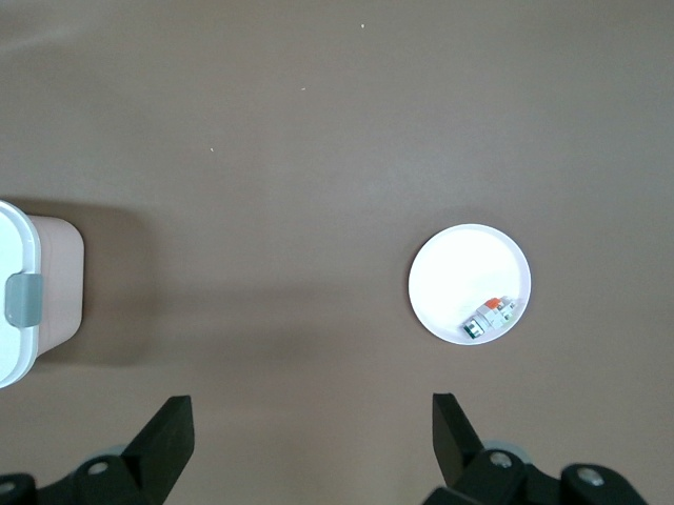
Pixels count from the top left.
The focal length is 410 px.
true width of the plate (m): 0.19
